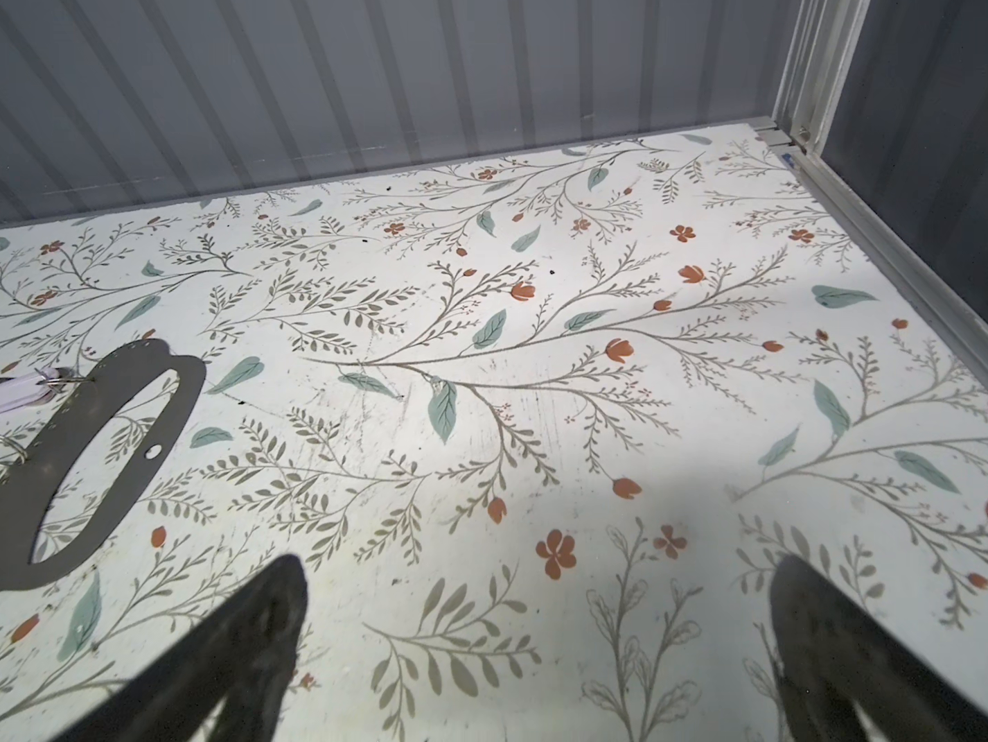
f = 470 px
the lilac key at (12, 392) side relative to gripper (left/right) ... Left
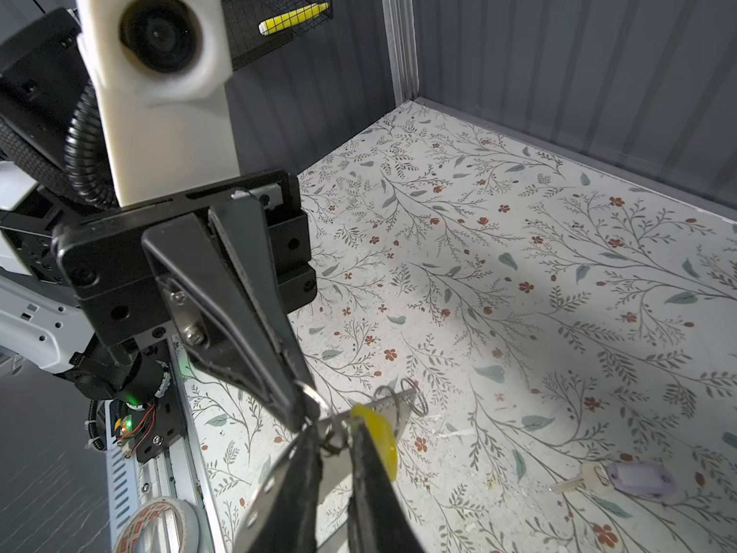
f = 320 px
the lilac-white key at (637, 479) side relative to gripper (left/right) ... Right
